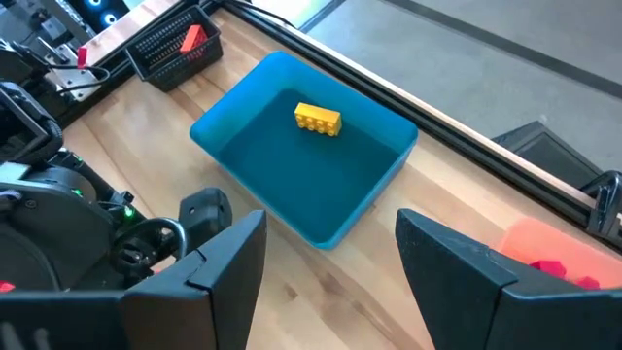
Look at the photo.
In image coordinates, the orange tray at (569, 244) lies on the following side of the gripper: right.
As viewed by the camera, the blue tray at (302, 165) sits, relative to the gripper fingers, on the left.
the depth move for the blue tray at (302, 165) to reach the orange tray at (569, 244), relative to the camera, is closer
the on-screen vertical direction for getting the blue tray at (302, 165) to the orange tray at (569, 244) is down
